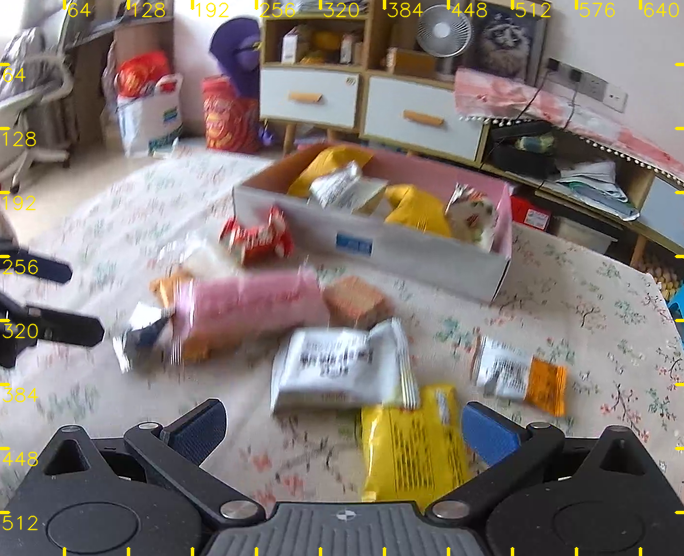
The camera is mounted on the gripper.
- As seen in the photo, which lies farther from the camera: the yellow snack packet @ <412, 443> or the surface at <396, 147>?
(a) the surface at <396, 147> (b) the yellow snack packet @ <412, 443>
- a
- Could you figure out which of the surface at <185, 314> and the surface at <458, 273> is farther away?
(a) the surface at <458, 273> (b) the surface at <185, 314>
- a
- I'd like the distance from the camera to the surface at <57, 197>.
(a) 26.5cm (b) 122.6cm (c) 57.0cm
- b
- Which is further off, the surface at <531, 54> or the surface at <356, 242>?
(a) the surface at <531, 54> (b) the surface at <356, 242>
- a
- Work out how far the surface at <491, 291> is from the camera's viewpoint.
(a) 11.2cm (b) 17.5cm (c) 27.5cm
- c
